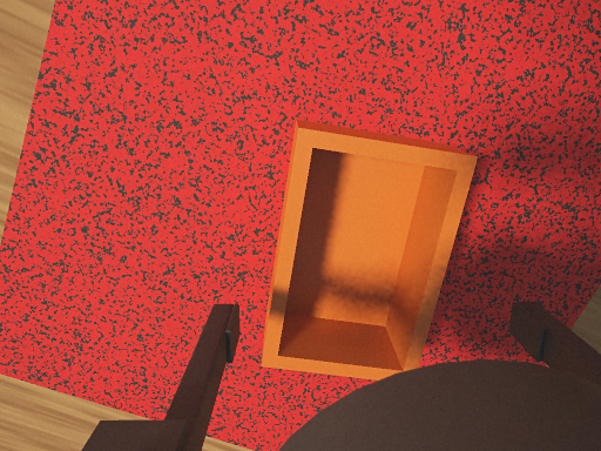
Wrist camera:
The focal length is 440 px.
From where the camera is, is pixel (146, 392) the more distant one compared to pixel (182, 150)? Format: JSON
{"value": true}
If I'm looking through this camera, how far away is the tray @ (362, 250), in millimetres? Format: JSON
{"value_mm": 199}
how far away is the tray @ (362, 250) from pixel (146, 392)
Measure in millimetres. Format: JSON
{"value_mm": 132}
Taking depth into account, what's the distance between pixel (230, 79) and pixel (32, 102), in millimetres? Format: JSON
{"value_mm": 82}
